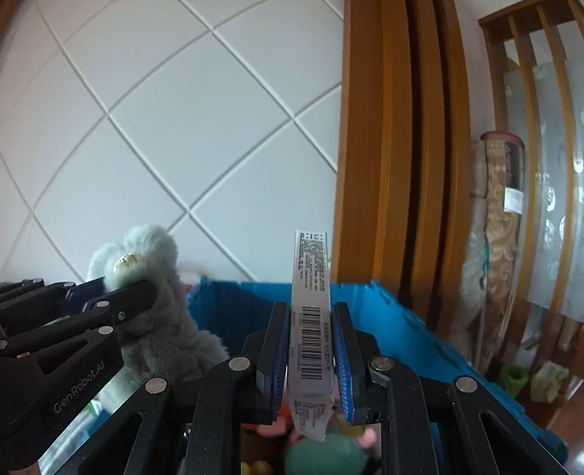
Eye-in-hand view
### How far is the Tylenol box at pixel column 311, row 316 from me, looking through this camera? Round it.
~11 centimetres

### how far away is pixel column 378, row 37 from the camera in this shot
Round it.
~69 centimetres

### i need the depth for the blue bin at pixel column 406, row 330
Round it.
~41 centimetres

